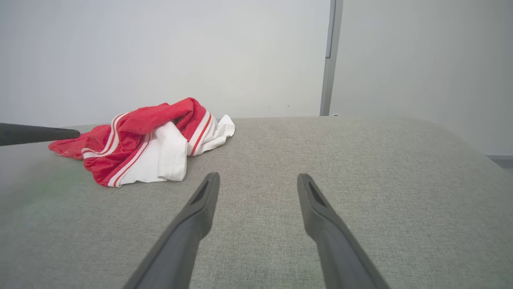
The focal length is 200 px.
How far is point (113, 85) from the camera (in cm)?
65.3
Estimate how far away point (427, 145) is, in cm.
31.2
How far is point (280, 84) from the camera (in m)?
0.61
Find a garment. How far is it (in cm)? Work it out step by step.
Pixel: (140, 144)
Endpoints: (136, 109), (151, 182)
Apparent size = √((151 - 136)² + (182 - 109)²) = 75 px
Real size ≈ 11.0 cm
Depth = focal length · real size / apparent size = 200 · 11.0 / 75 = 29.3 cm
